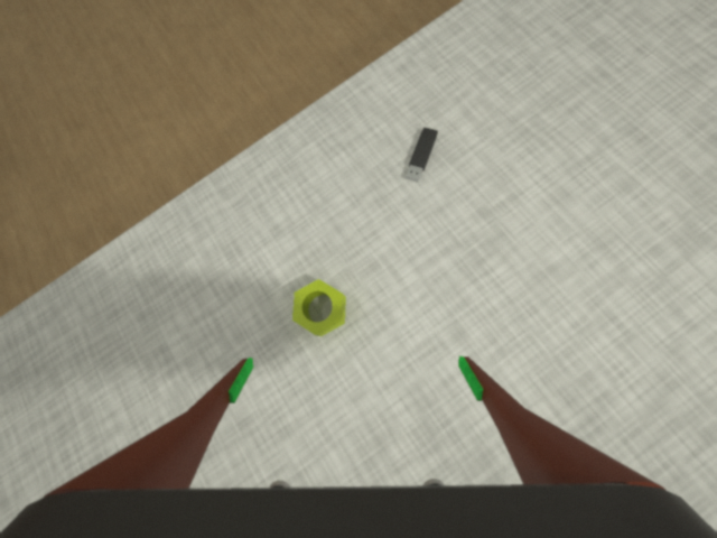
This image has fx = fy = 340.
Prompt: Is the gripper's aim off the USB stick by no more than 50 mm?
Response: No.

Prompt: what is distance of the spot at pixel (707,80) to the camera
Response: 290 mm.

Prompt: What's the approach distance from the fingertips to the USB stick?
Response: 167 mm.

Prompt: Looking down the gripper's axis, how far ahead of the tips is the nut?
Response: 112 mm.

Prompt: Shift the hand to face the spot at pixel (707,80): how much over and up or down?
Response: Right by 299 mm / up by 165 mm.

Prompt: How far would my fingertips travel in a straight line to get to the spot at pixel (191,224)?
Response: 237 mm.

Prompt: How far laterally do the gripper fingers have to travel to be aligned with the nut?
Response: Left by 40 mm.

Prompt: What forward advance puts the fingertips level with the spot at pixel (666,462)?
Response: 38 mm.

